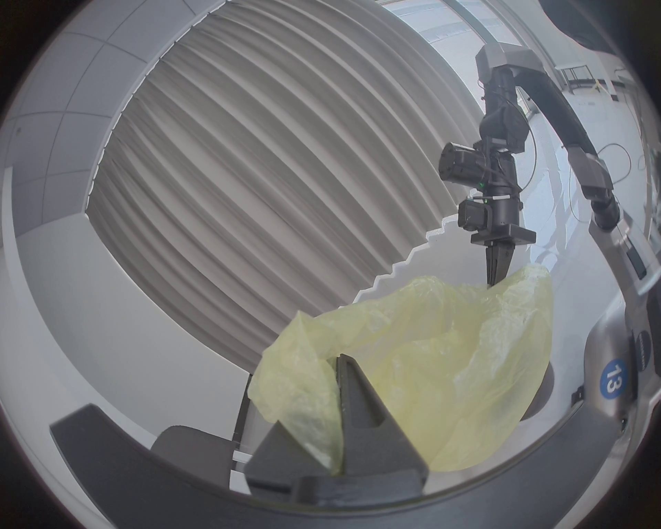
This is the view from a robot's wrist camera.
Q1. i need the depth for point (248, 301)
Use metres. Leave out the unit.
A1. 1.47

Q2. Do you think point (243, 239) or point (245, 140) is closer to the camera?
A2. point (245, 140)

Q3. How far is point (237, 209) from where the picture was taken? Use metres. Leave out the unit.
A3. 1.15

Q4. From where this photo was taken, how far away is point (226, 289)? Use metres. Leave out the unit.
A4. 1.37

Q5. What's the range from the camera to point (283, 239)? Use metres. Leave out the unit.
A5. 1.28

Q6. Estimate, in the real 3D scene, the distance from point (245, 140) to point (283, 239). Use metres. Leave out the unit.
A6. 0.74

Q7. Give me the direct distance from point (248, 301) to point (243, 239). Use metres. Leave out the unit.
A7. 0.57

